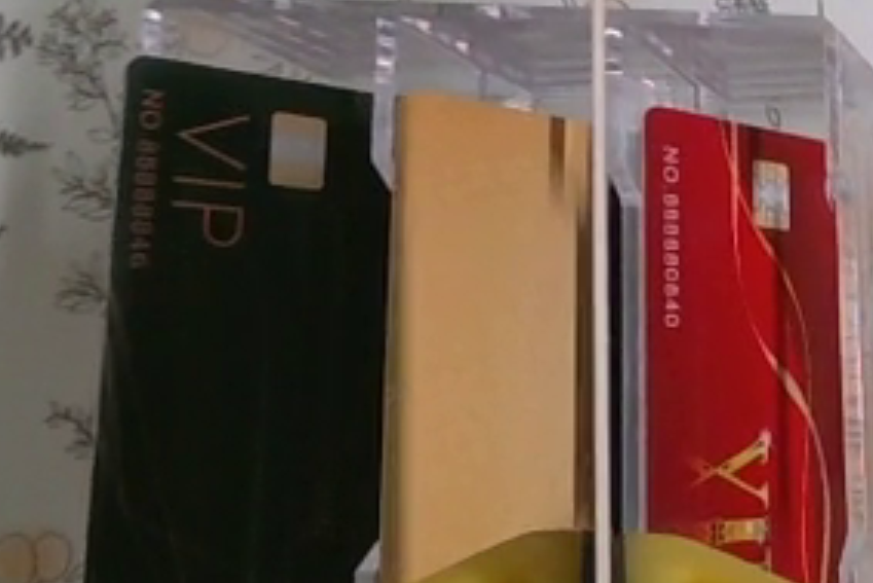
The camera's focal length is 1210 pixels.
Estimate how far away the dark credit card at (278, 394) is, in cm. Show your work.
Physical span ≈ 3.8 cm
Edges: (104, 379), (380, 403)
Span in the image = √((380 − 104)² + (403 − 379)²) = 277 px
Distance from the camera = focal length × physical span ÷ span in the image = 1210 × 3.8 ÷ 277 = 16.6 cm
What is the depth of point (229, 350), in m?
0.167
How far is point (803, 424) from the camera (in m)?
0.190
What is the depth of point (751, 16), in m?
0.227
